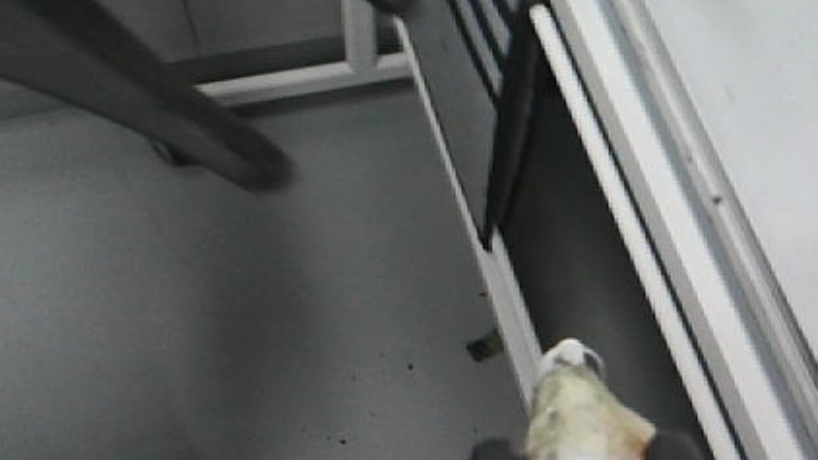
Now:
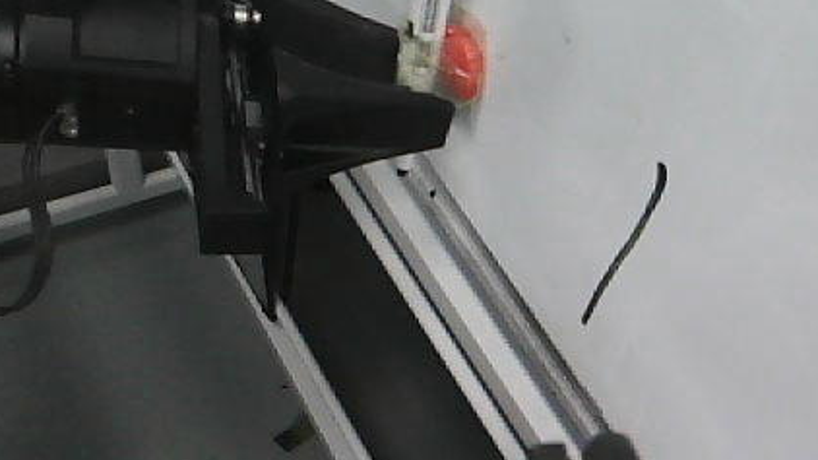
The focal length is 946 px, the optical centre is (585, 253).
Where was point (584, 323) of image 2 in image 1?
out of view
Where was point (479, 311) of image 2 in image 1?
[746, 350]
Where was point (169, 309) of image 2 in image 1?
[384, 196]
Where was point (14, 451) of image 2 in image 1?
[227, 312]
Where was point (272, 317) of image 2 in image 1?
[486, 246]
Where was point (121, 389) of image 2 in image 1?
[330, 269]
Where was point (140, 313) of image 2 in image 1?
[357, 196]
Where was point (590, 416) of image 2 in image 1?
out of view
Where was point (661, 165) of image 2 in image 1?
out of view
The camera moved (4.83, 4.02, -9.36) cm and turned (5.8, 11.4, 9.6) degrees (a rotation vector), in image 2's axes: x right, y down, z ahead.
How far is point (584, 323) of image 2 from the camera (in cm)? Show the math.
In image 1: out of view, so can't triangulate
Depth: about 36.0 cm
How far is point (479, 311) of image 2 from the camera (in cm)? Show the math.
In image 1: (746, 350)
Lens distortion: small
With the camera's turn undone = (746, 350) rotated by (-5.8, -11.4, -9.6) degrees = (580, 433)
Shift in y = 433 - 311 = 122 px
Pixels from centre = 433 - 253 = 180 px
Depth = (focal length * move down - pixels from centre * move ahead) / shift = (946 * 4.02 - 180 * (-9.36)) / 122 = (3802.92 - (-1684.8)) / 122 = 5487.72 / 122 = 45.0 cm
